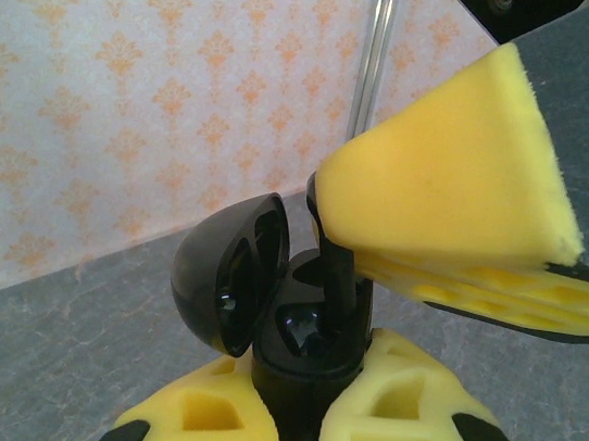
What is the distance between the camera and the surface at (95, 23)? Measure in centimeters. About 49.6 centimeters
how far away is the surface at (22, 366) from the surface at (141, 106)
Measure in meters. About 0.347 meters
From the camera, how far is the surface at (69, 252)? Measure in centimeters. About 61.1 centimeters
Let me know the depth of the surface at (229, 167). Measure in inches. About 29.3 inches
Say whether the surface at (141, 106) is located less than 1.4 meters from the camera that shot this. Yes
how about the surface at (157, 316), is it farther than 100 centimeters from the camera No
